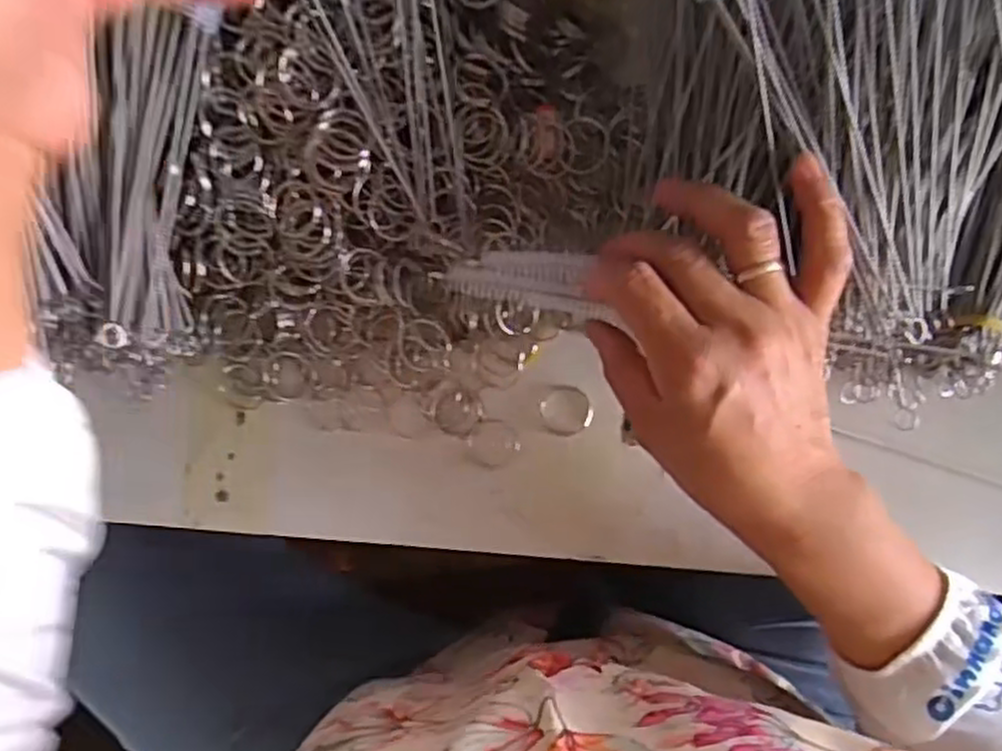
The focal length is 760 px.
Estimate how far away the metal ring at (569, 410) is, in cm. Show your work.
Edges: (539, 411), (593, 411)
Actual span ≈ 2.6 cm
Span in pixels = 593 − 539 = 54 px
Depth = focal length × actual span / span in pixels = 760 × 2.6 / 54 = 36.6 cm
